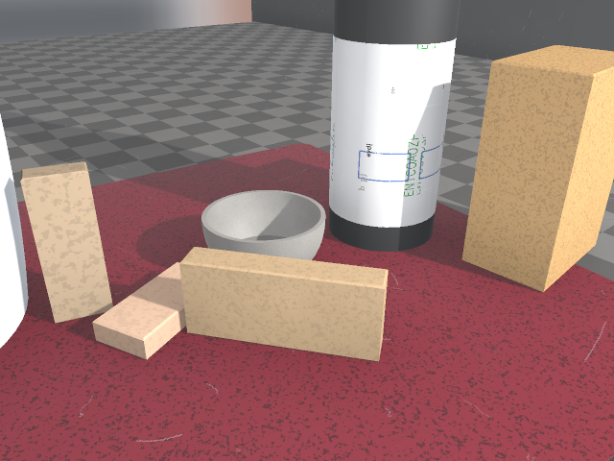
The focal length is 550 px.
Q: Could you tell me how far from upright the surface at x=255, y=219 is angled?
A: Approximately 20 deg
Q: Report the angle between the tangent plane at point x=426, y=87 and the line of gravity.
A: Approximately 0 deg
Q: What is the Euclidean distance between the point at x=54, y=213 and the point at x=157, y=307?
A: Approximately 5.7 centimeters
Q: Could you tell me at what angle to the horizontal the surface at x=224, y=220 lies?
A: Approximately 77 deg
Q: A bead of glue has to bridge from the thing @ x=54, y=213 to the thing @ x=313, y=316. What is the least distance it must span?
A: Approximately 3.9 centimeters
